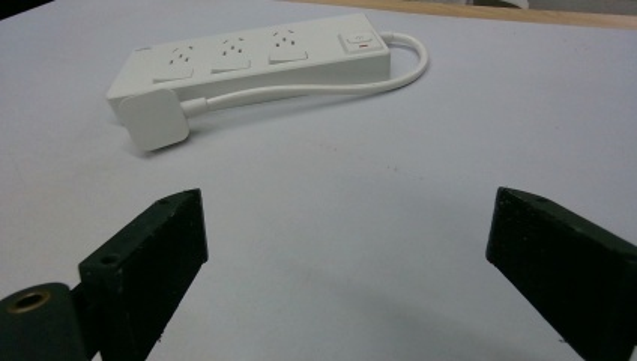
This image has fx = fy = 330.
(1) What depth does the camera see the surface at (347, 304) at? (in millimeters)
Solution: 137
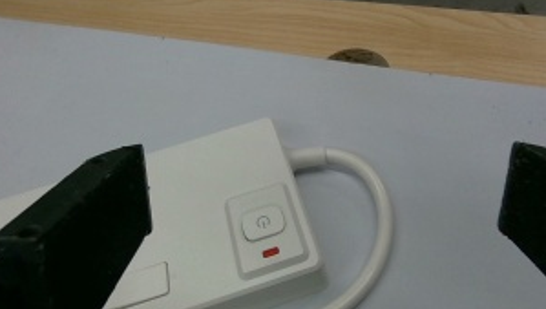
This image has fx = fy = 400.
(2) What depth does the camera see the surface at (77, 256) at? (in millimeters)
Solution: 67
